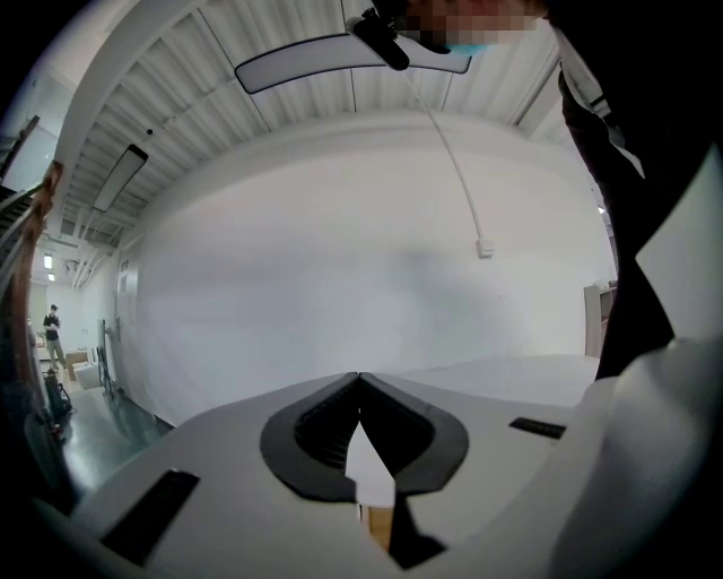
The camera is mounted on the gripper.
Checking: how far is the spot at (482, 357) from my camera right now?
(A) 39.5 cm (B) 72.7 cm
-> B
Checking: how far is the spot at (267, 235) from my camera right now?
(A) 87.7 cm (B) 167.9 cm
-> A
Checking: how far is the spot at (447, 340) from my camera right now?
(A) 26.9 cm (B) 37.9 cm (C) 75.2 cm (D) 53.4 cm
-> C
Checking: how far is the spot at (356, 323) from my camera right now?
(A) 118.3 cm (B) 263.0 cm (C) 79.3 cm (D) 176.4 cm
-> C
Checking: how far is the spot at (321, 215) from my camera right now?
(A) 86.3 cm (B) 41.6 cm
-> A
Checking: how far is the spot at (383, 290) from my camera right now?
(A) 36.5 cm (B) 80.0 cm (C) 7.6 cm (D) 16.7 cm
-> B
Between the spot at (383, 290) and the spot at (447, 340), how far is it?
(A) 72.3 cm (B) 40.0 cm (C) 22.2 cm (D) 12.3 cm
-> B
What's the depth of the spot at (322, 146) in this frame?
(A) 219.1 cm (B) 337.7 cm (C) 142.2 cm (D) 92.3 cm
-> D
